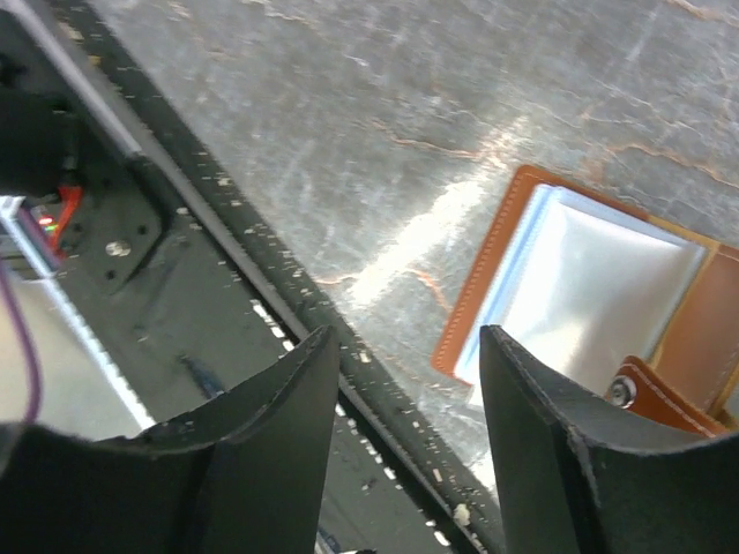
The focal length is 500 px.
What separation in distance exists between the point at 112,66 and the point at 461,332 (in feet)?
0.882

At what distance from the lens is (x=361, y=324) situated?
10.18 inches

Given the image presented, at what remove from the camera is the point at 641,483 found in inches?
1.76

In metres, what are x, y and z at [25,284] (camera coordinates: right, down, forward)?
(-0.239, 0.005, 0.369)

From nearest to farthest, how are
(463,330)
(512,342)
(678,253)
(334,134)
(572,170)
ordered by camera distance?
(512,342), (678,253), (572,170), (463,330), (334,134)

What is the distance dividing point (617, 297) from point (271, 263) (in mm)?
180

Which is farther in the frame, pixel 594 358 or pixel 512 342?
pixel 594 358

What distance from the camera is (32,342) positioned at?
1.151ft

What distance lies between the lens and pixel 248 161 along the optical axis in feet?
0.919

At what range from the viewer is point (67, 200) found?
32.7cm

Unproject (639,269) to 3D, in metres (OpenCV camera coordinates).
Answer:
(0.111, -0.003, 0.195)

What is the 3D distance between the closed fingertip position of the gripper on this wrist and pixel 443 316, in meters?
0.093

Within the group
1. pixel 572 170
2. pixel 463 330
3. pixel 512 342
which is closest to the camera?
pixel 512 342

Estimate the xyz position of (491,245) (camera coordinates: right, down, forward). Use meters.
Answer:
(0.056, -0.014, 0.223)

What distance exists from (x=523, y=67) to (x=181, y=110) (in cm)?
19.5

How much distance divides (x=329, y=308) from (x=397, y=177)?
0.079 m

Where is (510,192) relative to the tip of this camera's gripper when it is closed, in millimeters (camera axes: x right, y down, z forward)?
(51, -56, 69)

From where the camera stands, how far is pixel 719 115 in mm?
180

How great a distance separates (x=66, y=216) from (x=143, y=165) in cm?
6.5

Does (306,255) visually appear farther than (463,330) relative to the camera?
Yes

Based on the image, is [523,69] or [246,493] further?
[523,69]

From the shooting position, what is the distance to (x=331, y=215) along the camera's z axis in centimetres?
26.0

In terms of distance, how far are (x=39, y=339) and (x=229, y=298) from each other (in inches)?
6.74

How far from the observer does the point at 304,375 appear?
0.103 meters

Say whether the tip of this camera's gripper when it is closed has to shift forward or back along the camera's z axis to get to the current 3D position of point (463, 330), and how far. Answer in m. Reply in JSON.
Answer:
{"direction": "forward", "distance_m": 0.083}

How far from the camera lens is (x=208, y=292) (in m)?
0.299

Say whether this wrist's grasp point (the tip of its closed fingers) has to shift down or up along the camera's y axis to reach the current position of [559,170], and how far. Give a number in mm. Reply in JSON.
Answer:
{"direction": "up", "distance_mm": 64}
